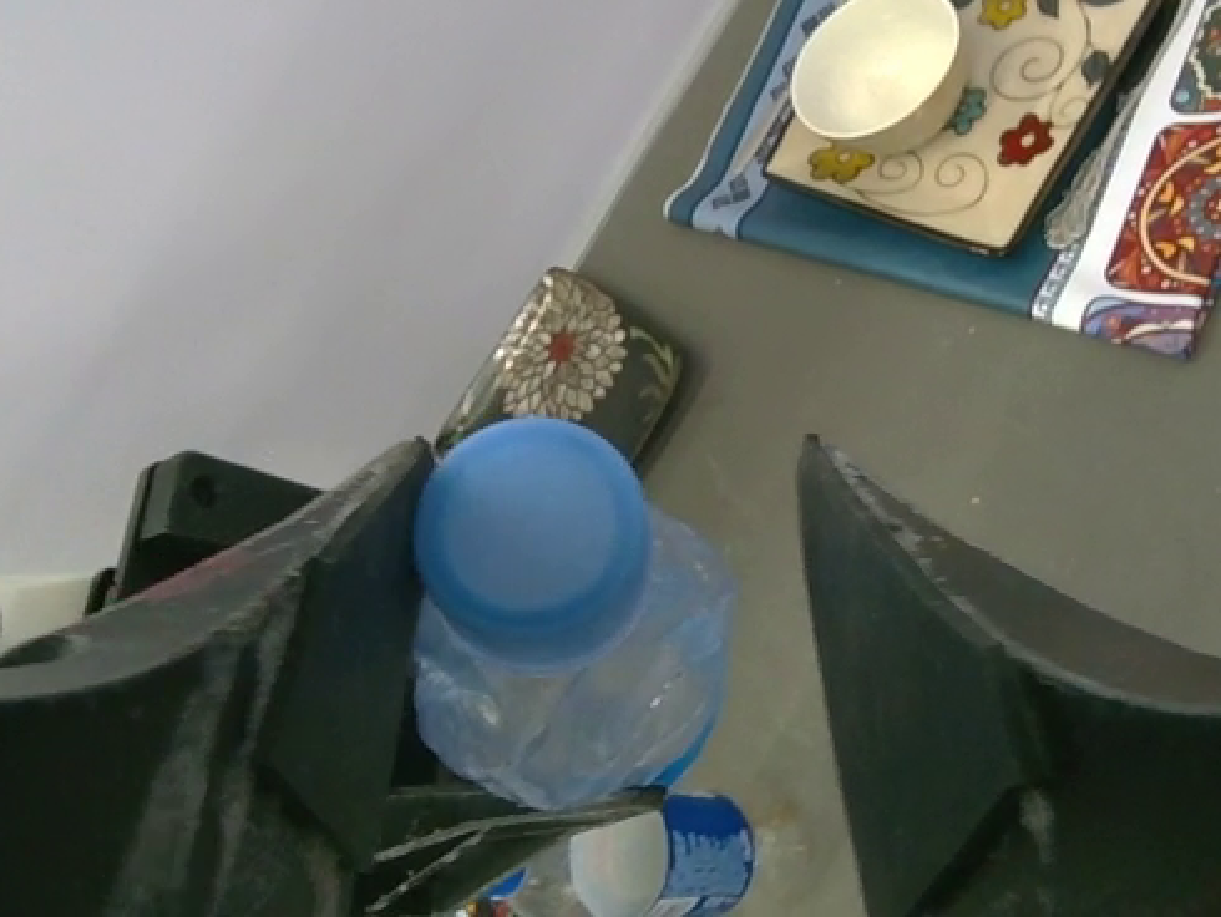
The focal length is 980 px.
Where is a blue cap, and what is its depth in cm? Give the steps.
Pixel: (534, 536)
Endpoints: (512, 664), (553, 420)
Apparent span = sqrt((553 - 512)^2 + (664 - 420)^2) = 247 px
Real span: about 3.2 cm
Distance = focal length * real span / apparent span = 980 * 3.2 / 247 = 12.7 cm
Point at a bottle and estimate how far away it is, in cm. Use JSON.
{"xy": [574, 624], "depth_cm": 12.4}
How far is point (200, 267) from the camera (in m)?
0.71
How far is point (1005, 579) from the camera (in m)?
0.09
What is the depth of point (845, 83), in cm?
66.9
